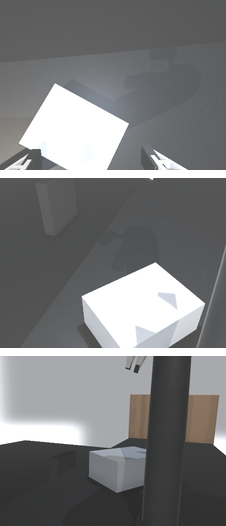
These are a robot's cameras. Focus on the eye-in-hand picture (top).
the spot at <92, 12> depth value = 1464 mm
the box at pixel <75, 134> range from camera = 379 mm
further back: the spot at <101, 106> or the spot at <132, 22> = the spot at <132, 22>
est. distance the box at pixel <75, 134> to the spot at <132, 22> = 1346 mm
